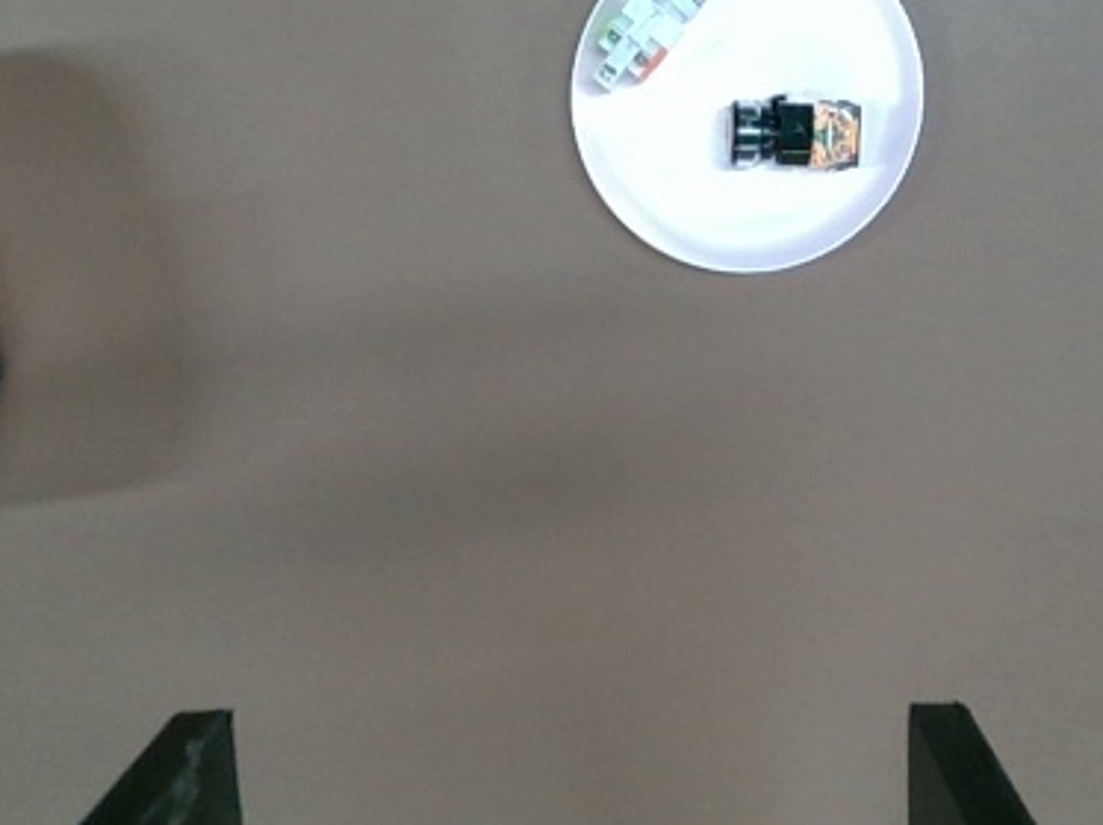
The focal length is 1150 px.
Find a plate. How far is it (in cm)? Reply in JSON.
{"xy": [800, 22], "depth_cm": 60.0}
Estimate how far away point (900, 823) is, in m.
0.685
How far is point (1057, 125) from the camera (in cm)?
60.8
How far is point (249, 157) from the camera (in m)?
0.635
